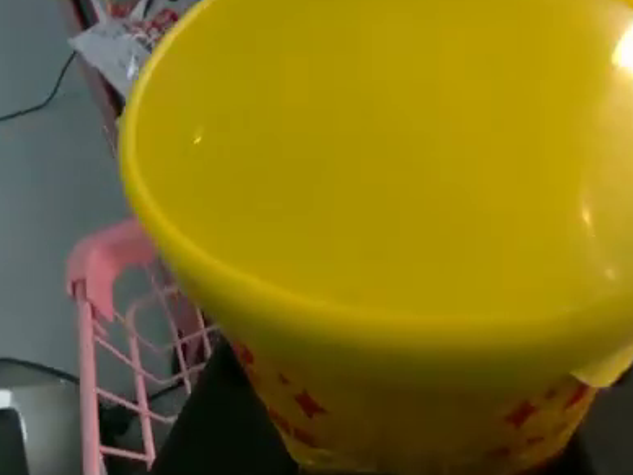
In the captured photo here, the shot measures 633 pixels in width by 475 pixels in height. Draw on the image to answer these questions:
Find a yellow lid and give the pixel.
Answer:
(434, 162)

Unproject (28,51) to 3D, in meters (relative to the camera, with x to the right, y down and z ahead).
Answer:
(-0.747, -0.486, 1.472)

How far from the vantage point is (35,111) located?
4.473 ft

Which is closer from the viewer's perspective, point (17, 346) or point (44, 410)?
point (44, 410)

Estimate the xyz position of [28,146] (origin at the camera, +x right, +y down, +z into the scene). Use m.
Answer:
(-0.665, -0.212, 1.310)

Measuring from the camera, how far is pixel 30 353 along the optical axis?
1.054 m

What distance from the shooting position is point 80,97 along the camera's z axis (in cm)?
137.6

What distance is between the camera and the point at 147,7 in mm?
660

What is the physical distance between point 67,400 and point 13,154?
77.2 cm

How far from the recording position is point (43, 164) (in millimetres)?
1280

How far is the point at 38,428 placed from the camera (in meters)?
0.736

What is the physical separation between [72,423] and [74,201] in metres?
0.607

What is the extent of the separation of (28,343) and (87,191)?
13.63 inches

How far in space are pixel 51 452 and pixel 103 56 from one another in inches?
20.03

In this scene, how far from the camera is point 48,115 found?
1353 millimetres

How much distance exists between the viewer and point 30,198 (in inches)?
48.68
